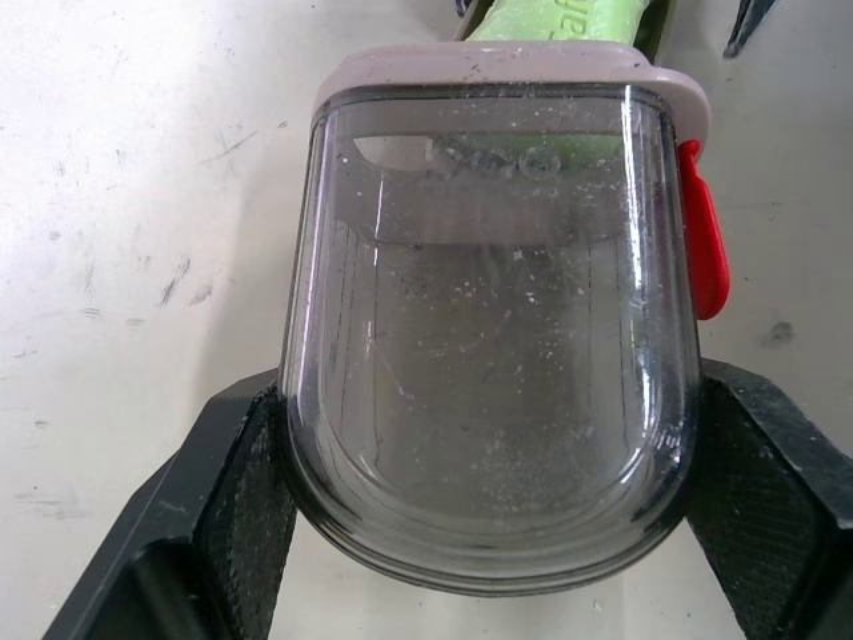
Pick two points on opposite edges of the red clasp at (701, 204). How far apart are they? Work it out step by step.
True size ≈ 3.3 cm
Edges: (693, 140), (715, 316)
Size in pixels = √((715 - 693)² + (316 - 140)²) = 177 px
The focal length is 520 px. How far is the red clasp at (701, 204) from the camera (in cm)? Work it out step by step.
Depth = focal length × true size / size in pixels = 520 × 3.3 / 177 = 9.7 cm
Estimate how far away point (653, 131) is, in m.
0.088
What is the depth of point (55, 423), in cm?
11.9
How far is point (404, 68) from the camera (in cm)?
9.1
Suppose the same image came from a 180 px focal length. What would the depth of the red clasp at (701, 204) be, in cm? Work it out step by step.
Depth = focal length × true size / size in pixels = 180 × 3.3 / 177 = 3.4 cm
